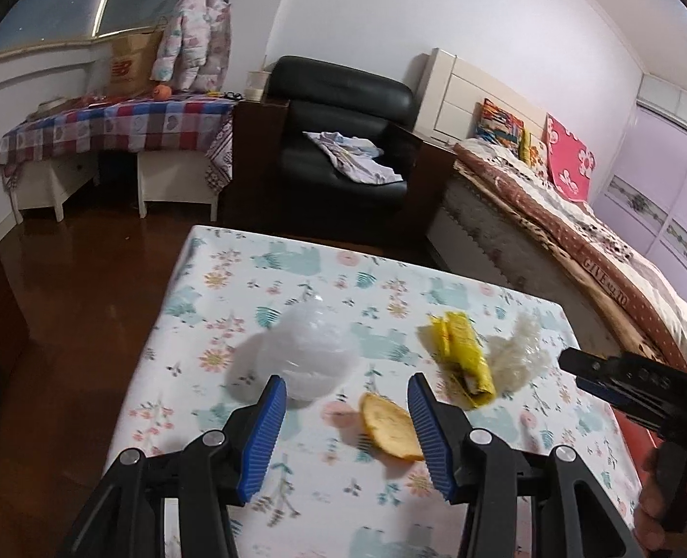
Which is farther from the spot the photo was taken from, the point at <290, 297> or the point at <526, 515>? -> point at <290, 297>
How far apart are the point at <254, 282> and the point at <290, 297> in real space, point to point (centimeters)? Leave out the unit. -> 3.5
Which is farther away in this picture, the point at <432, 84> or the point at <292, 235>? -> point at <432, 84>
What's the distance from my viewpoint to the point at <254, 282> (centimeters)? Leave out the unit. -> 26.2
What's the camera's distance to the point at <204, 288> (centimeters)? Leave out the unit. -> 23.6
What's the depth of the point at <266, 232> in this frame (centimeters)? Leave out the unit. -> 122.1
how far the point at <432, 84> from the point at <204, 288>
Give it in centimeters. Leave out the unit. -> 179.6
